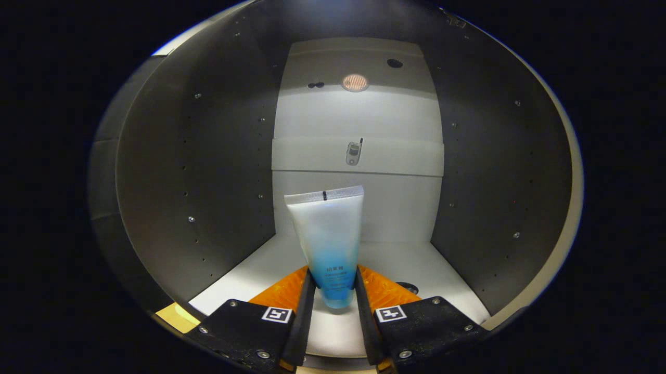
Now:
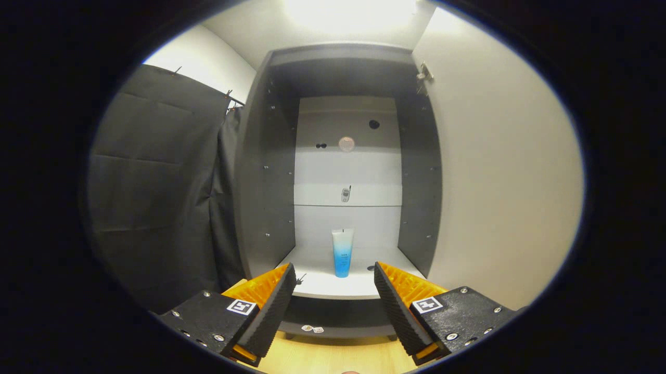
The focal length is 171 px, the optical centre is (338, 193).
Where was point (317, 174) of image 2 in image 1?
[309, 122]
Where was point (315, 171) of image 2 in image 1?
[306, 118]
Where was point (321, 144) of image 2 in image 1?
[317, 83]
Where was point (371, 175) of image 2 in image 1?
[394, 125]
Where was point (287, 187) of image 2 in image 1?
[258, 141]
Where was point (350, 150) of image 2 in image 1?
[361, 89]
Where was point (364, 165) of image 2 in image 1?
[383, 110]
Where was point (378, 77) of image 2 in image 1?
[392, 11]
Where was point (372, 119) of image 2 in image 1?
[392, 58]
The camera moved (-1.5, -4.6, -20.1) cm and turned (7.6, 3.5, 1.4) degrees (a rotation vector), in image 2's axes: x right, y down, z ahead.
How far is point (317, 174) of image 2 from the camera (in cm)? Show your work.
Match in image 1: (309, 122)
Lens distortion: too large to triangulate
Depth: about 50.9 cm
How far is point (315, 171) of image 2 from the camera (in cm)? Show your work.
Match in image 1: (306, 118)
Lens distortion: too large to triangulate
Depth: about 51.0 cm
